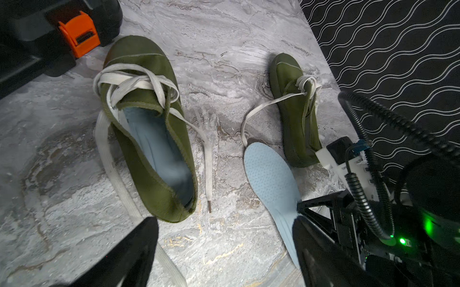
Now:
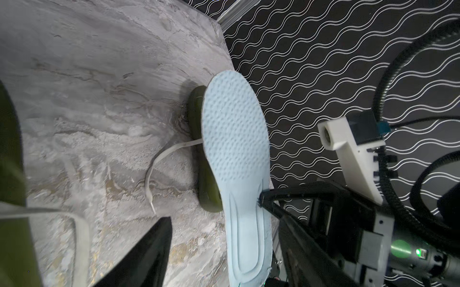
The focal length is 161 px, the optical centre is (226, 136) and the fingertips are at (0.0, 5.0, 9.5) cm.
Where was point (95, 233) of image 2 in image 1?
[213, 158]
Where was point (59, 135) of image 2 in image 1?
[191, 94]
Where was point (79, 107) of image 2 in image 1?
[198, 78]
